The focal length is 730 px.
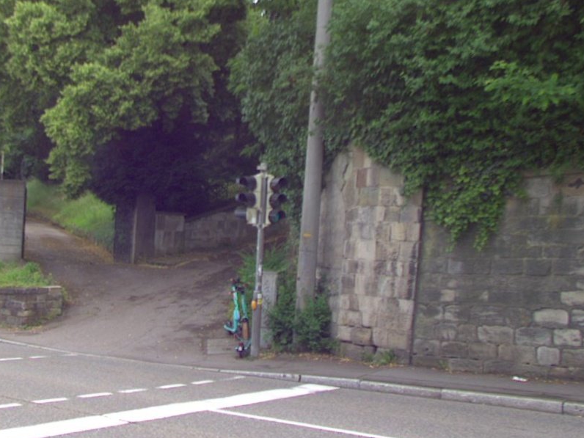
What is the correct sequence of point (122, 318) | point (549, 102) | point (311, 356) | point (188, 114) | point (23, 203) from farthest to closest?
point (188, 114)
point (23, 203)
point (122, 318)
point (311, 356)
point (549, 102)

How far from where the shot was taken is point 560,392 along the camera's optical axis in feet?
32.3

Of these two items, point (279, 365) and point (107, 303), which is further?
point (107, 303)

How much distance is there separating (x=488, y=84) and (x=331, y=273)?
4656 mm

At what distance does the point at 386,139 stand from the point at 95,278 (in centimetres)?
1224

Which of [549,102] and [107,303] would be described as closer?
[549,102]

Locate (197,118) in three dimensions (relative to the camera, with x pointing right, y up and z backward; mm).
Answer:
(-3457, 3539, -26518)

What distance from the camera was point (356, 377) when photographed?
1070 centimetres

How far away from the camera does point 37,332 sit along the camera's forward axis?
1644cm

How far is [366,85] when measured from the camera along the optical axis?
491 inches

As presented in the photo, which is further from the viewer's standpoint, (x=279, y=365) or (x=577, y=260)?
(x=279, y=365)

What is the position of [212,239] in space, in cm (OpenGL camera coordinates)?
(-293, -73, -2651)

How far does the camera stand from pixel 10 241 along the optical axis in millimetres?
22160

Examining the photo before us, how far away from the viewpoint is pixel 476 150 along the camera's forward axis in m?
11.6

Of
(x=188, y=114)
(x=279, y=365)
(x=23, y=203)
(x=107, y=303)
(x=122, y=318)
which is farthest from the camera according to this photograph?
(x=188, y=114)

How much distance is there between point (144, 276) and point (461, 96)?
1324 cm

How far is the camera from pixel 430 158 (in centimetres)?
1199

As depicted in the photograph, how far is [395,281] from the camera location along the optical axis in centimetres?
1215

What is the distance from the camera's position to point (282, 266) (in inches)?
674

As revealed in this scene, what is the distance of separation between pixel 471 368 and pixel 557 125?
3.55 metres

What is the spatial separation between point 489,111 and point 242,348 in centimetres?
539

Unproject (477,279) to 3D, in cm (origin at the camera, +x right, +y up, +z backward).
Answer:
(266, -89, -1158)

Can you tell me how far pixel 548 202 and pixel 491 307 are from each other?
1.63m
